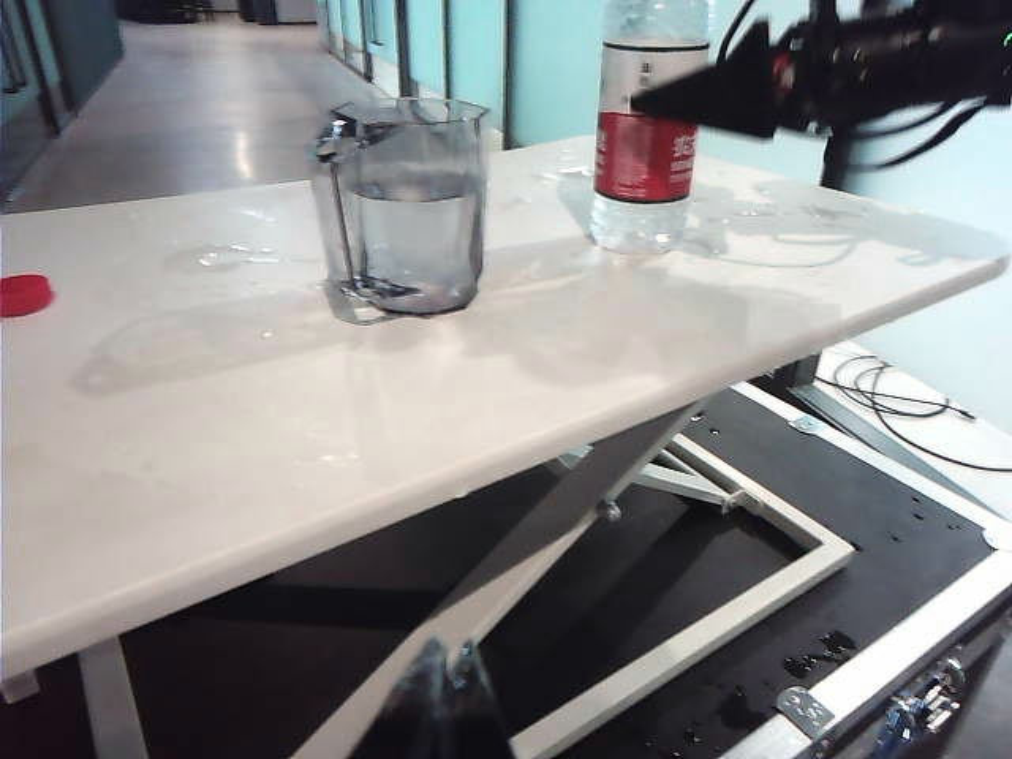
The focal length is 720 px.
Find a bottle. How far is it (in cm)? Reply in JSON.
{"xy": [655, 38], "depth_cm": 41.5}
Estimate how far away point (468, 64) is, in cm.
367.3
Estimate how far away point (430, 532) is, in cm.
66.1
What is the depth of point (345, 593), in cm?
59.5
